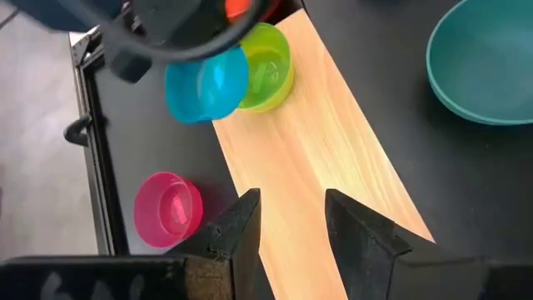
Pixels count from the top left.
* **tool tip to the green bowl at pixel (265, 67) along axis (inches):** 12.3
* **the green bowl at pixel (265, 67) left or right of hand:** left
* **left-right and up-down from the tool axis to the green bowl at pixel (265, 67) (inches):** left by 0.7, then up by 1.5
